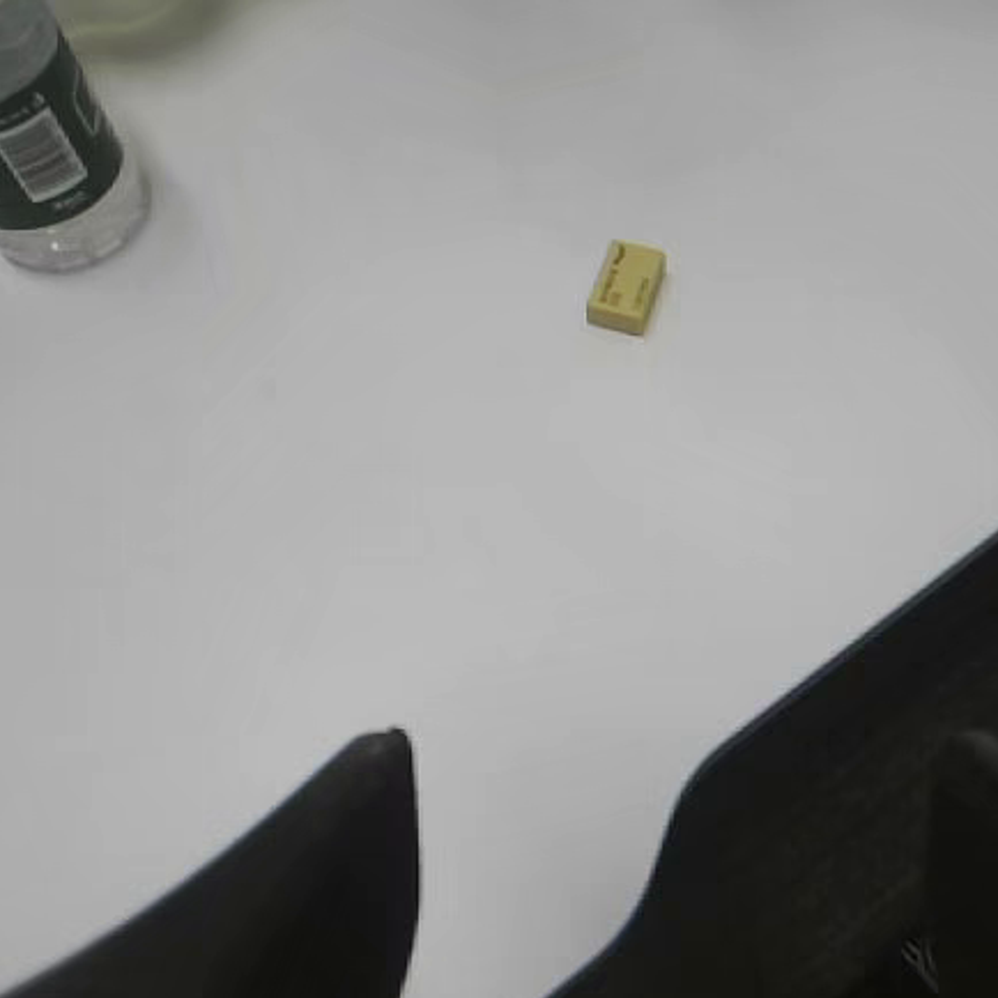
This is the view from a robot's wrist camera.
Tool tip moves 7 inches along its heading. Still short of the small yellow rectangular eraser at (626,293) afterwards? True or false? true
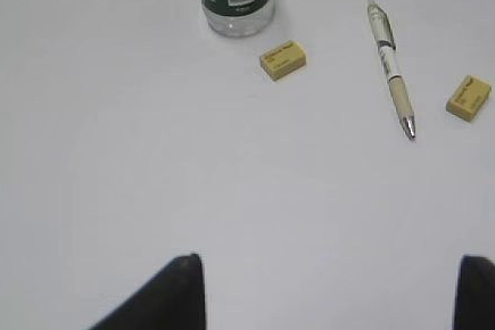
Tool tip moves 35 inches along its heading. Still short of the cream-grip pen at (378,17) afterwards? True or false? false
